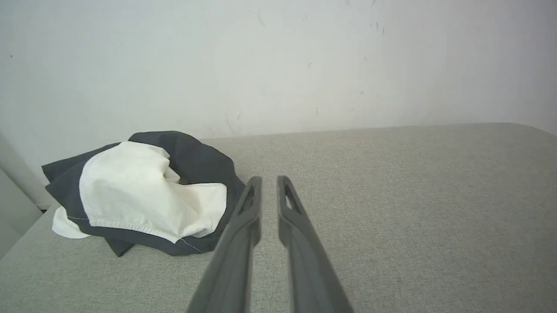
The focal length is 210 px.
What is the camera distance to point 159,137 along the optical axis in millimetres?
344

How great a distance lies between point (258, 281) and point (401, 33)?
0.61 m

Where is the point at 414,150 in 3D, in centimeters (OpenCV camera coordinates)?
(25.7, -0.4, 39.1)

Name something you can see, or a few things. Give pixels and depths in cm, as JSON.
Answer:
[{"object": "garment", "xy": [143, 193], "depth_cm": 22.6}]

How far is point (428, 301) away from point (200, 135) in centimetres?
61.0

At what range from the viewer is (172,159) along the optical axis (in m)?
0.33

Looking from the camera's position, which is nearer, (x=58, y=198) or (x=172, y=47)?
(x=58, y=198)

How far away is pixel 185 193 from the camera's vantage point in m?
0.26

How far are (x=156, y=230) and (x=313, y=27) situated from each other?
0.51m

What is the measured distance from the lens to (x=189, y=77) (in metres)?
0.55

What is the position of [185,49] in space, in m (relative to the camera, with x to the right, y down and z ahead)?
(-0.217, -0.247, 0.510)

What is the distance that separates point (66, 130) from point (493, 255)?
96.2cm

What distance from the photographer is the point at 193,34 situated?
0.49 m

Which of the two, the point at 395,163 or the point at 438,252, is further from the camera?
the point at 395,163

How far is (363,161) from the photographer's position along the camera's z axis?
1.208 feet

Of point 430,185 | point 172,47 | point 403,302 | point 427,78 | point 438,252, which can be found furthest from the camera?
point 427,78

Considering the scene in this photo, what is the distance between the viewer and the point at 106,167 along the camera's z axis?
239 mm

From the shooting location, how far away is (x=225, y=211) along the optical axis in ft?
0.86
